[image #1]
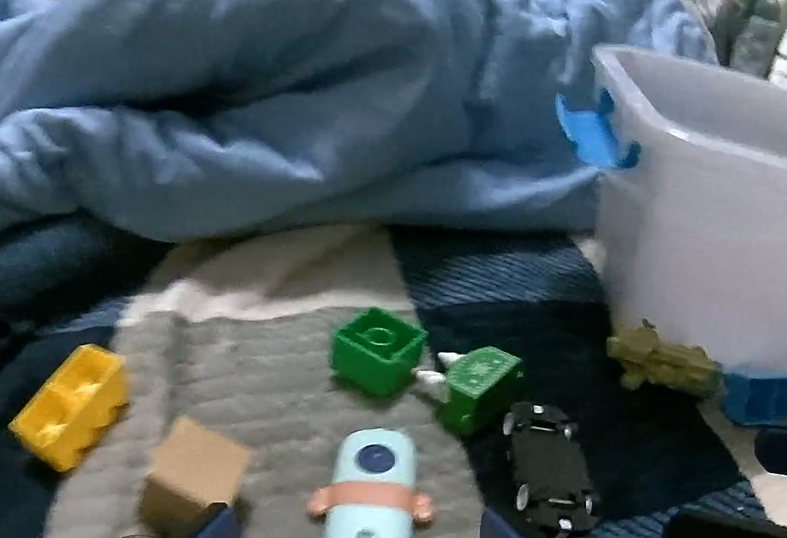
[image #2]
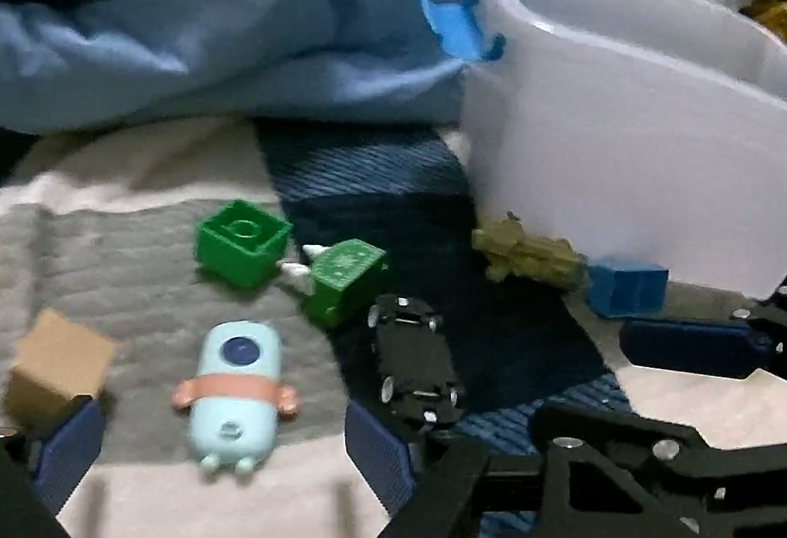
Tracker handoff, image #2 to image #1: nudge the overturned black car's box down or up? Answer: down
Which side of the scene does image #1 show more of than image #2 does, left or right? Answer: left
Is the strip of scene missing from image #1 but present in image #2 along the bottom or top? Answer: bottom
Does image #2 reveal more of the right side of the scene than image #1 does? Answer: yes
